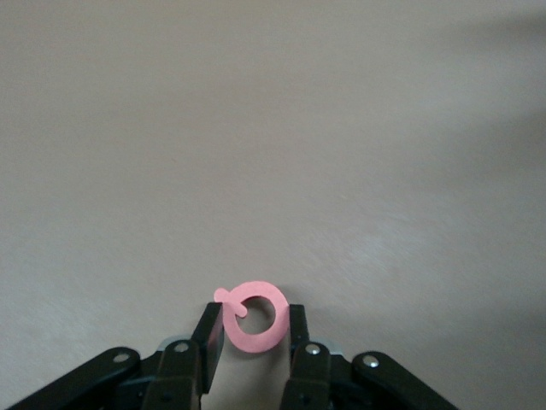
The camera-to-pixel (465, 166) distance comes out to 8 inches.
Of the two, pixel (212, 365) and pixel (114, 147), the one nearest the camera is pixel (212, 365).
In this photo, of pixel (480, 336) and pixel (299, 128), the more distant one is pixel (299, 128).
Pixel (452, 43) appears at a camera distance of 10 inches.
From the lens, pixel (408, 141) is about 8 inches away.
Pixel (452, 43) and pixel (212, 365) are 10 inches apart.
